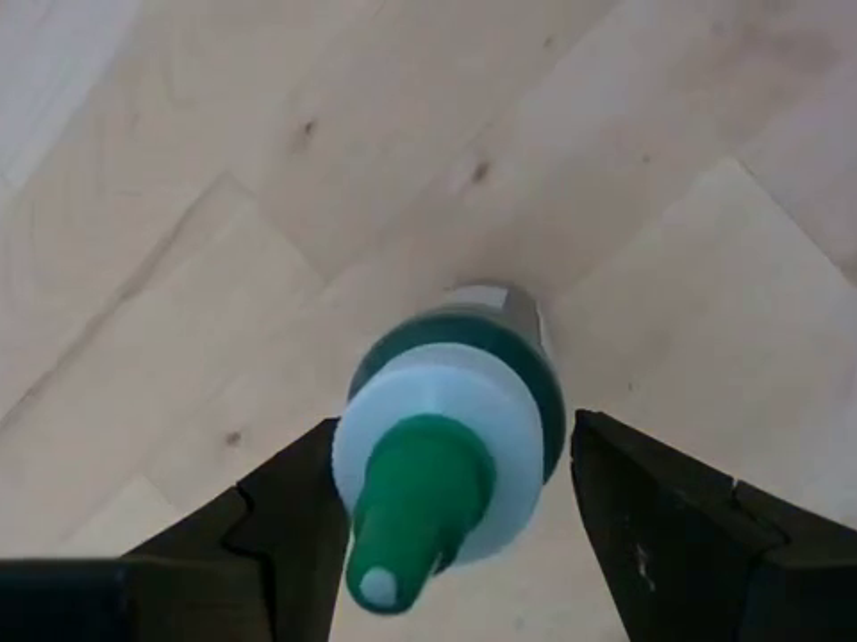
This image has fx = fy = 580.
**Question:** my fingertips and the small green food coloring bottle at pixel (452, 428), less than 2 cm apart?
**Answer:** No.

